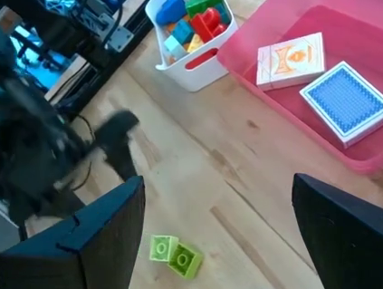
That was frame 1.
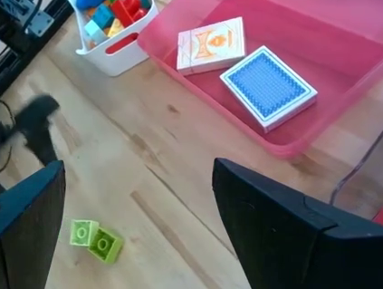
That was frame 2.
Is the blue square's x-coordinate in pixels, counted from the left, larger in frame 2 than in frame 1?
no
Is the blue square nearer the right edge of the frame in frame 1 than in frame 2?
yes
